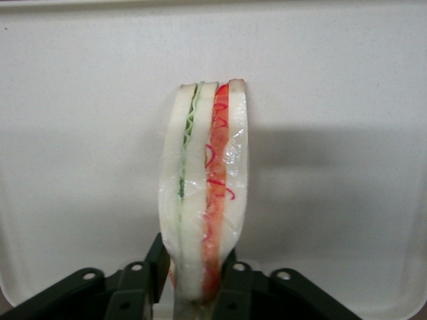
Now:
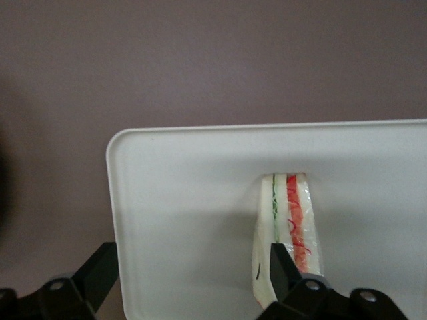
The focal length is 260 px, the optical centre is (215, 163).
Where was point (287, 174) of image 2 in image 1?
[219, 83]
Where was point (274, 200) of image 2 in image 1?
[190, 118]
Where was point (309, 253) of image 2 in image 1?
[232, 195]
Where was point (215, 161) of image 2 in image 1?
[109, 64]
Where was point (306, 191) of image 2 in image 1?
[241, 104]
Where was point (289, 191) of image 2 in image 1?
[217, 107]
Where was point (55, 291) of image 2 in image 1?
on the gripper
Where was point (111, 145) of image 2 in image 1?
out of view
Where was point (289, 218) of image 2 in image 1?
[208, 143]
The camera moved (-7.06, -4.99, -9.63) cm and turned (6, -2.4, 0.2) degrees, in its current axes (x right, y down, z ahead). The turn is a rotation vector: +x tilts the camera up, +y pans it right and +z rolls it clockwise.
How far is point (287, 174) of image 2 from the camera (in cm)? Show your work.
In image 1: (219, 83)
Lens distortion: small
Without the rotation = (219, 83) rotated by (-6, 2.4, -0.2) degrees = (229, 112)
Shift in y = 112 - 174 = -62 px
Pixels from centre = 112 - 163 = -51 px
Depth = (focal length · move down - pixels from centre · move ahead) / shift = (260 · (-4.99) - (-51) · (-9.63)) / (-62) = (-1297.4 - 491.13) / (-62) = -1788.53 / (-62) = 28.8 cm
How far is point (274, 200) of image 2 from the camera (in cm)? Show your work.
In image 1: (190, 118)
Lens distortion: small
Without the rotation = (190, 118) rotated by (-6, 2.4, -0.2) degrees = (201, 146)
Shift in x = 201 - 274 = -73 px
Pixels from centre = 201 - 215 = -14 px
Depth = (focal length · move right - pixels from centre · move ahead) / shift = (260 · (-7.06) - (-14) · (-9.63)) / (-73) = (-1835.6 - 134.82) / (-73) = -1970.42 / (-73) = 27.0 cm
